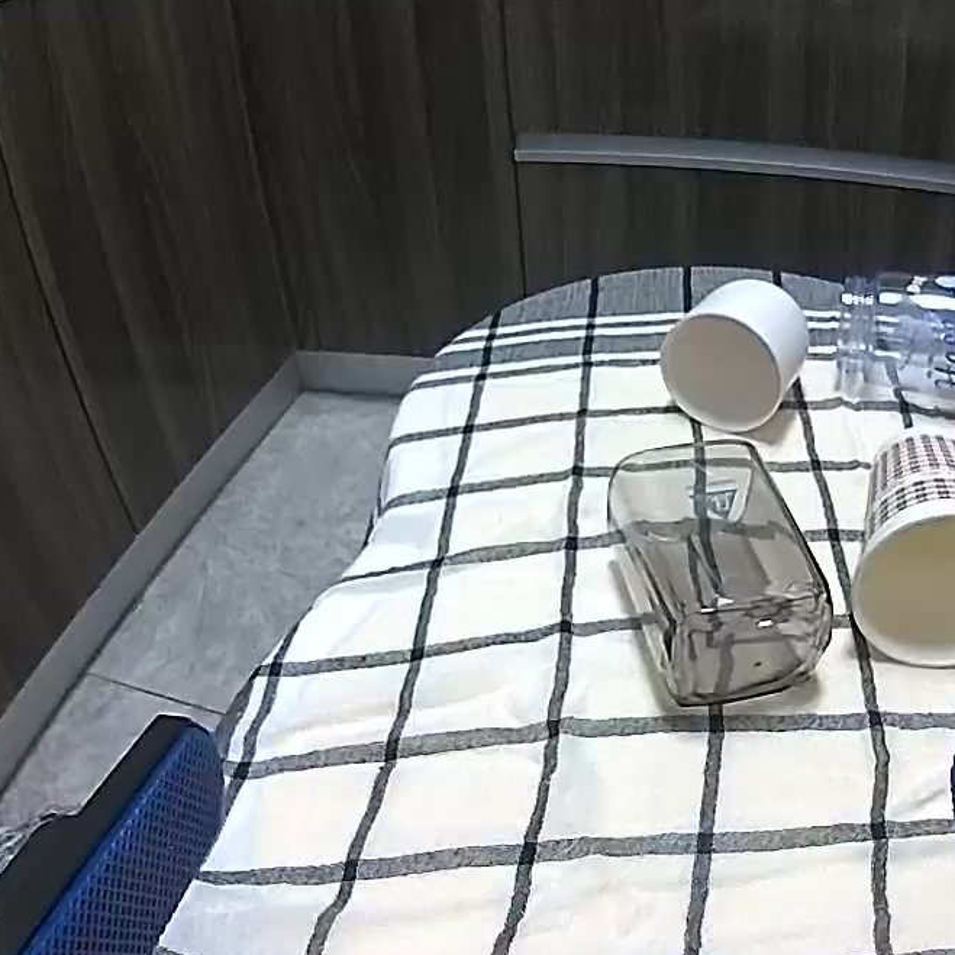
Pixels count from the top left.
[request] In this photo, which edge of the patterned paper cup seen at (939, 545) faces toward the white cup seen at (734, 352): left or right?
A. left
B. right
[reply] A
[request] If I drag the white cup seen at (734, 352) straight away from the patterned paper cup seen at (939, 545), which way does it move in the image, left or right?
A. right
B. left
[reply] B
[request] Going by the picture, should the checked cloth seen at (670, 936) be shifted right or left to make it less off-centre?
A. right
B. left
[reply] B
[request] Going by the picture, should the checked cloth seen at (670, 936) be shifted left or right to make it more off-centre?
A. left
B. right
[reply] B
